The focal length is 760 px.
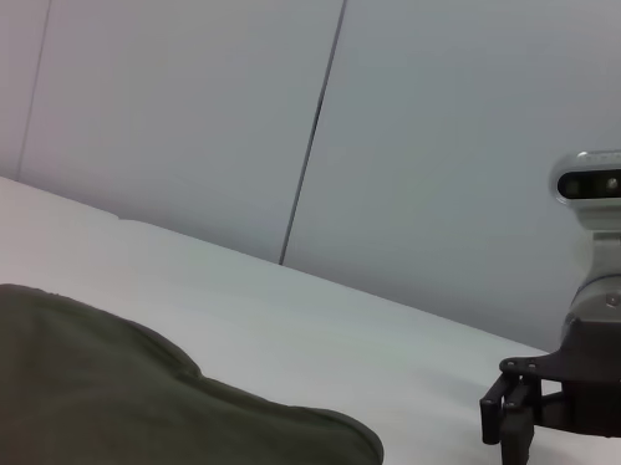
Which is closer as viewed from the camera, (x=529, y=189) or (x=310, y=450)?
(x=310, y=450)

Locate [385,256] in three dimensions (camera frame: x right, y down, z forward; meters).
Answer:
(0.086, 0.028, 0.876)

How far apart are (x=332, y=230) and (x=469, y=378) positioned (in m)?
0.300

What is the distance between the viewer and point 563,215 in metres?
0.813

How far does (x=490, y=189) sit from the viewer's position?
0.832 m

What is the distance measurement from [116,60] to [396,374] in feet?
1.825

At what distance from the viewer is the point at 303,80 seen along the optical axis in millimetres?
873

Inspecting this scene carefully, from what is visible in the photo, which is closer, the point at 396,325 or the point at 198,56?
the point at 396,325

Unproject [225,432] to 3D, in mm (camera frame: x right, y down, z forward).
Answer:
(-43, 102, 391)

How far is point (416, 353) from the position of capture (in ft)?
2.200

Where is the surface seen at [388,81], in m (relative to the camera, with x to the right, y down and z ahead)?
(0.088, -0.170, 0.846)

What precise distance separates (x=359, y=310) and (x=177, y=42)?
398 mm

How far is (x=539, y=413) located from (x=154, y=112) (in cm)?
65.0

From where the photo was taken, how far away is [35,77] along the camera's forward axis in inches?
38.10

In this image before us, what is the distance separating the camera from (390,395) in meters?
0.555

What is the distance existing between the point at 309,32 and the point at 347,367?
1.412ft

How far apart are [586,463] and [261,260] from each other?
455 millimetres

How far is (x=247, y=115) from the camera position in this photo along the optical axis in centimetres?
89.8

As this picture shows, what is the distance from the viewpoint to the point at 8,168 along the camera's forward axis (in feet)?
3.270

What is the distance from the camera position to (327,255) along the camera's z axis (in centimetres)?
89.5

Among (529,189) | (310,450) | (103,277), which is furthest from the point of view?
(529,189)

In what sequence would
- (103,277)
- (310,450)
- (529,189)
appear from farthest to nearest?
(529,189)
(103,277)
(310,450)
